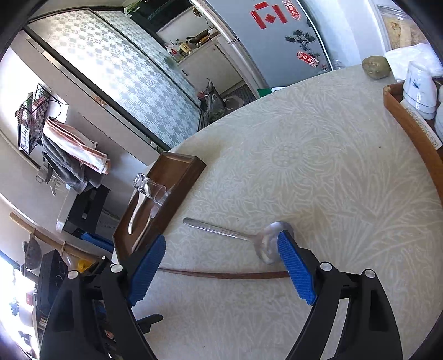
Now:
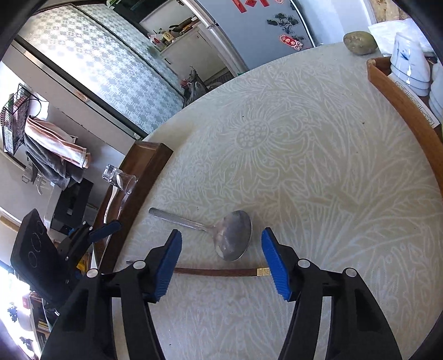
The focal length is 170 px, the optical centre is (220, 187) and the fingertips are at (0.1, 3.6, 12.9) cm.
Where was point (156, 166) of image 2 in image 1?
[190, 179]
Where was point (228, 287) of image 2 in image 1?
[269, 288]
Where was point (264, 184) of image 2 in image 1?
[299, 199]
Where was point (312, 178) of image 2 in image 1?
[339, 195]
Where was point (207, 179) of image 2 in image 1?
[246, 193]
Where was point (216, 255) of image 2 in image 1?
[258, 261]
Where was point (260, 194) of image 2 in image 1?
[297, 208]
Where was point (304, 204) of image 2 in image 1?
[334, 216]
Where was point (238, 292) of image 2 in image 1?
[278, 292]
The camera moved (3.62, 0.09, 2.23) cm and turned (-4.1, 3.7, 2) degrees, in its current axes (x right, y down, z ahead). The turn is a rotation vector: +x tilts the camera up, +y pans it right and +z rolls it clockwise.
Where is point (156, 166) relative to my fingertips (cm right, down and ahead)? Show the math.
Match in image 1: (190, 179)
Lens distortion: too large to triangulate
Depth by eye ≈ 28.4 cm
Right of the camera ≈ -11.3 cm
Down from the camera ≈ -3.6 cm
Offset = (right, down, depth) - fingertips = (-11.3, -3.6, 28.4) - (0.1, 3.6, 12.9) = (-11.4, -7.2, 15.5) cm
Would closing now pinch that exact spot? no
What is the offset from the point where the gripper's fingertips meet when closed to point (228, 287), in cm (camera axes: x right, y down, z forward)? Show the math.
Match in image 1: (269, 288)
Lens distortion: too large to triangulate
Depth by eye ≈ 13.3 cm
Right of the camera ≈ 0.7 cm
Down from the camera ≈ 9.0 cm
Offset = (right, down, depth) - fingertips = (0.7, 9.0, 13.3) - (0.1, 3.6, 12.9) = (0.6, 5.4, 0.4) cm
Would closing now pinch that exact spot? no
